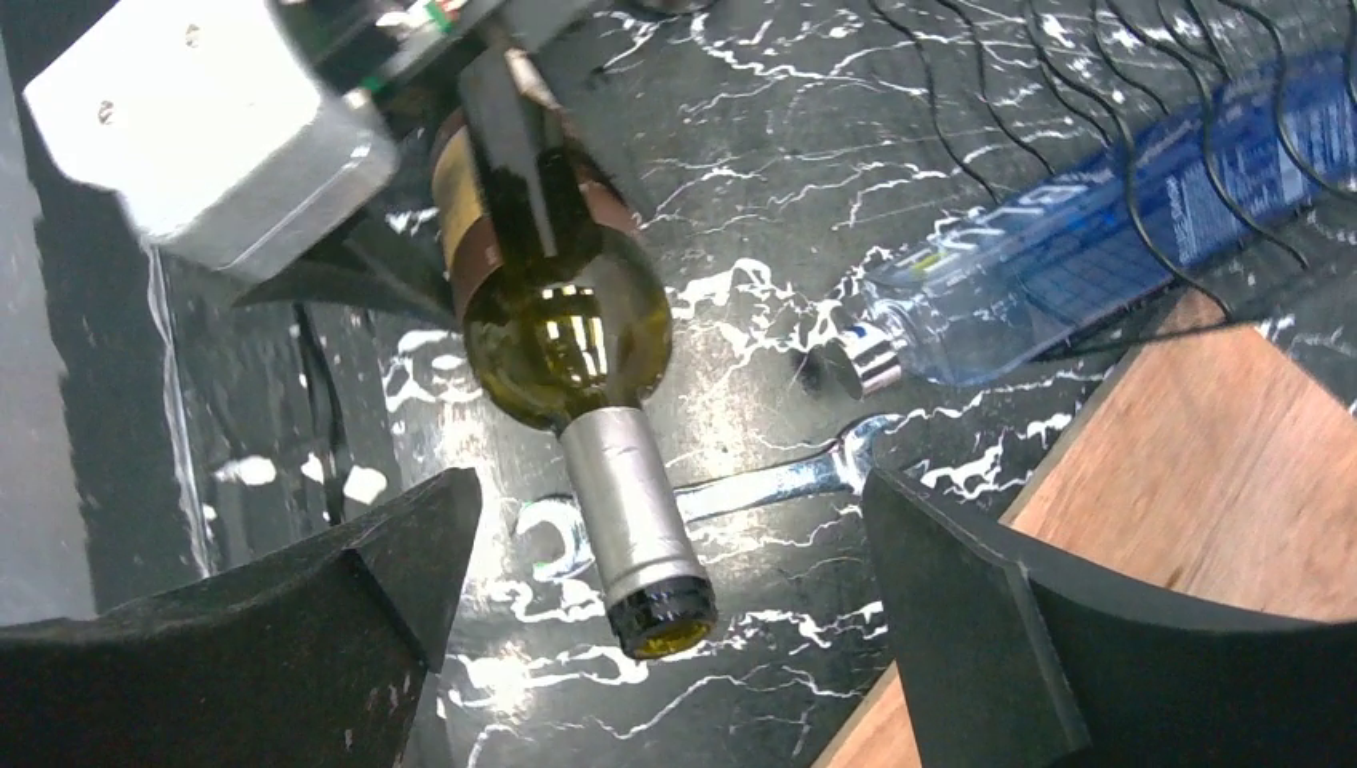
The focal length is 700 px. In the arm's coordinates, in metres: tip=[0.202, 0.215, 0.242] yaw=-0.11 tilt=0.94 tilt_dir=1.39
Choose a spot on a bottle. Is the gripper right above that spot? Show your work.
Bottle: pixel (557, 288)
Going straight down, the gripper lands at: (655, 470)
Error right in the picture ~ -0.028 m
Error up in the picture ~ 0.055 m
Picture right, in the arm's axes = (cos(yaw), sin(yaw)) = (cos(-0.11), sin(-0.11)) = (0.994, -0.110)
Picture up, in the arm's axes = (-sin(yaw), cos(yaw)) = (0.110, 0.994)
Move = error right * picture right + error up * picture up = -0.028 * (0.994, -0.110) + 0.055 * (0.110, 0.994) = (-0.022, 0.058) m
Goal = tip + move = (0.202, 0.215) + (-0.022, 0.058) = (0.180, 0.273) m
Length of the move = sqrt((-0.022)**2 + 0.058**2) = 0.062 m
Lined up (within 0.02 m)? 0.062 >= 0.02, so no
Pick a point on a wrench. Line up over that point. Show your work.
Wrench: pixel (826, 472)
Going straight down, the gripper lands at: (655, 470)
Error right in the picture ~ 0.108 m
Error up in the picture ~ -0.011 m
Picture right, in the arm's axes = (cos(yaw), sin(yaw)) = (cos(-0.11), sin(-0.11)) = (0.994, -0.110)
Picture up, in the arm's axes = (-sin(yaw), cos(yaw)) = (0.110, 0.994)
Move = error right * picture right + error up * picture up = 0.108 * (0.994, -0.110) + (-0.011) * (0.110, 0.994) = (0.106, -0.023) m
Goal = tip + move = (0.202, 0.215) + (0.106, -0.023) = (0.308, 0.192) m
Length of the move = sqrt(0.106**2 + (-0.023)**2) = 0.108 m
Lined up before moving (within 0.02 m)? 0.108 >= 0.02, so no
